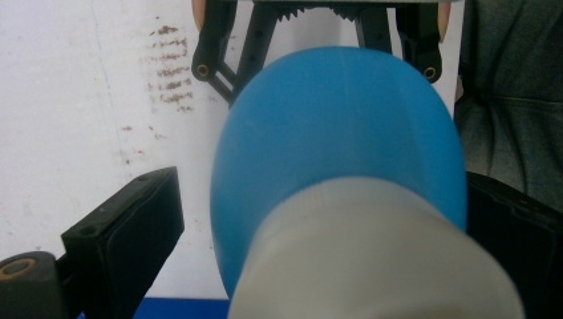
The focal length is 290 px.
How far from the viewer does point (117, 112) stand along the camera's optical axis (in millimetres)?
261

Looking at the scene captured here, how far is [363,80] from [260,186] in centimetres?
4.0

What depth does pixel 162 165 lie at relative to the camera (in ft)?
0.89

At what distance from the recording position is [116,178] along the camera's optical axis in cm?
27.6

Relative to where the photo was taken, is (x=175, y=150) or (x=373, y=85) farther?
(x=175, y=150)

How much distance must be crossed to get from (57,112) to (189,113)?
0.12 m

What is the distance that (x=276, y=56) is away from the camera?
240 mm

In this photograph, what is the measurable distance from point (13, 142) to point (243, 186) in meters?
0.31

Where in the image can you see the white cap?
(371, 259)

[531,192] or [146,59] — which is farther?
[531,192]

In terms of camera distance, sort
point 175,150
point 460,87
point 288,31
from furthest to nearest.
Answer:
point 460,87 > point 175,150 > point 288,31

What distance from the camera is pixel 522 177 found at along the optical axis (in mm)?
345

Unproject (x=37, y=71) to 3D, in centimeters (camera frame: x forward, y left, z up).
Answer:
(25.7, 21.9, 8.0)

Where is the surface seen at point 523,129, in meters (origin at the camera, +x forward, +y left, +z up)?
(0.347, -0.293, 0.037)

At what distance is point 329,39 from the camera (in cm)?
23.4

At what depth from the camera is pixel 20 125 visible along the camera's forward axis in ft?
0.89

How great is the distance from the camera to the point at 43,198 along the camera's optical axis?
0.945 ft

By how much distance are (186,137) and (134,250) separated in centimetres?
20.1
